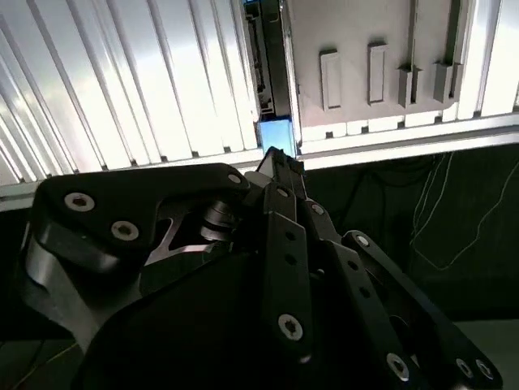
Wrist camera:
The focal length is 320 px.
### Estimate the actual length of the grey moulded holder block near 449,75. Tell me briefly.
34 mm.

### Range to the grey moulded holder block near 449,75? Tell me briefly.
Looks like 299 mm.

